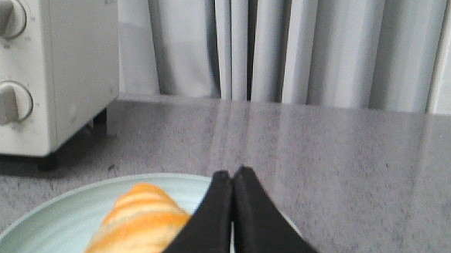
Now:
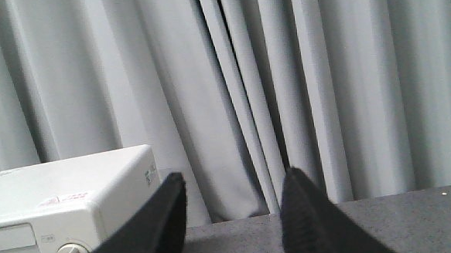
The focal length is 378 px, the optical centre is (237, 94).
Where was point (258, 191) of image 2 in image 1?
[215, 79]
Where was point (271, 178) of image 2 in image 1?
[232, 65]
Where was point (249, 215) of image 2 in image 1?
[199, 96]
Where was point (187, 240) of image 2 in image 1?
[132, 100]
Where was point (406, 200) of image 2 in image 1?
[357, 114]
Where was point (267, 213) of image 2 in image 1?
[218, 98]
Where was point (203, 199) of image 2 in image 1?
[156, 70]
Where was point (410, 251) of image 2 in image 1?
[352, 142]
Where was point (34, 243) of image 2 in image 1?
out of view
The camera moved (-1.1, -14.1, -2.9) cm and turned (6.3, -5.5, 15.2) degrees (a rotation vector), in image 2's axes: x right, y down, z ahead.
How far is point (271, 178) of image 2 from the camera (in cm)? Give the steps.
Same point in image 1: (232, 65)
Lens distortion: small
Without the rotation = (232, 65) rotated by (-6.3, 5.5, -15.2) degrees = (266, 104)
Disparity in y = 104 − 178 = -74 px
Pixels from centre = 104 − 94 = 10 px
Depth = (focal length × move down − pixels from centre × move ahead) / disparity = (378 × (-14.1) − 10 × (-2.9)) / (-74) = (-5329.8 − (-29)) / (-74) = -5300.8 / (-74) = 71.6 cm
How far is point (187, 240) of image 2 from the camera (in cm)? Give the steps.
Same point in image 1: (132, 100)
Lens distortion: small
Without the rotation = (132, 100) rotated by (-6.3, 5.5, -15.2) degrees = (179, 163)
Disparity in y = 163 − 240 = -77 px
Pixels from centre = 163 − 94 = 69 px
Depth = (focal length × move down − pixels from centre × move ahead) / disparity = (378 × (-14.1) − 69 × (-2.9)) / (-77) = (-5329.8 − (-200.1)) / (-77) = -5129.7 / (-77) = 66.6 cm
